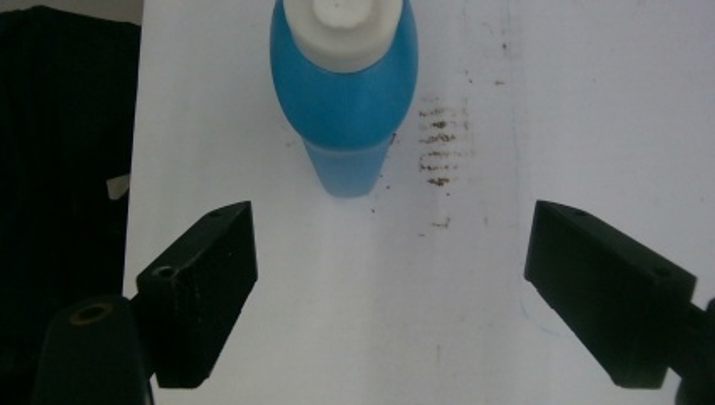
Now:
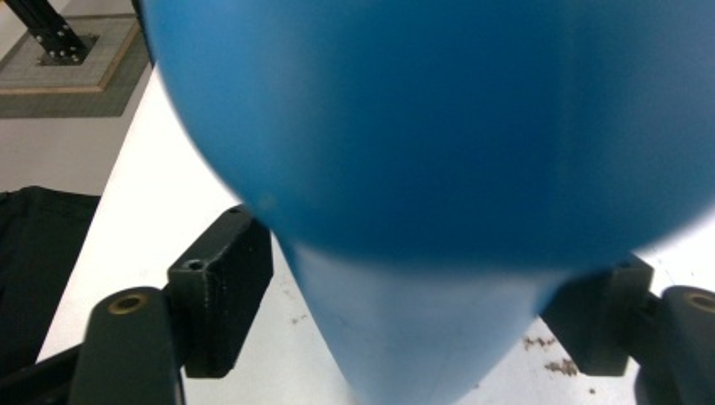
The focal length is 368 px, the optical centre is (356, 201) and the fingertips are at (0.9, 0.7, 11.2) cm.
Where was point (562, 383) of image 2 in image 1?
[434, 190]
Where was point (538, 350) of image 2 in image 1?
[427, 172]
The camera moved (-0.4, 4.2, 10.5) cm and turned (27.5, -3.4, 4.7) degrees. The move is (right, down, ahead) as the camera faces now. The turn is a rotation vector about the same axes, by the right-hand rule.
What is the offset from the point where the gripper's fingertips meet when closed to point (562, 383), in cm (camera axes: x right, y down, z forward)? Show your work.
In image 1: (434, 190)
Lens distortion: small
Without the rotation = (434, 190) rotated by (-27.5, 3.4, -4.7) degrees = (474, 371)
Shift in x = 474 - 562 = -88 px
Pixels from centre = 474 - 356 = 118 px
Depth = (focal length * move right - pixels from centre * move ahead) / shift = (368 * (-0.4) - 118 * 10.5) / (-88) = (-147.2 - 1239) / (-88) = -1386.2 / (-88) = 15.8 cm
Right of the camera = (x - centre x) * depth / focal length = (562 - 356) * 15.8 / 368 = 8.8 cm
Down from the camera = (y - centre y) * depth / focal length = (383 - 201) * 15.8 / 368 = 7.8 cm
From the fingertips = (right, down, depth) - fingertips = (8.8, 7.8, 15.8) - (0.9, 0.7, 11.2) = (7.9, 7.1, 4.6) cm
Is that point where the fingertips would close? no
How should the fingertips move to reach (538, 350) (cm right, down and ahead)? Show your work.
In image 1: (427, 172)
Lens distortion: small
Without the rotation = (427, 172) rotated by (-27.5, 3.4, -4.7) degrees = (462, 350)
Shift in x = 462 - 538 = -76 px
Pixels from centre = 462 - 356 = 106 px
Depth = (focal length * move right - pixels from centre * move ahead) / shift = (368 * (-0.4) - 106 * 10.5) / (-76) = (-147.2 - 1113) / (-76) = -1260.2 / (-76) = 16.6 cm
Right of the camera = (x - centre x) * depth / focal length = (538 - 356) * 16.6 / 368 = 8.2 cm
Down from the camera = (y - centre y) * depth / focal length = (350 - 201) * 16.6 / 368 = 6.7 cm
From the fingertips = (right, down, depth) - fingertips = (8.2, 6.7, 16.6) - (0.9, 0.7, 11.2) = (7.3, 6.0, 5.4) cm
Is that point where the fingertips would close? no
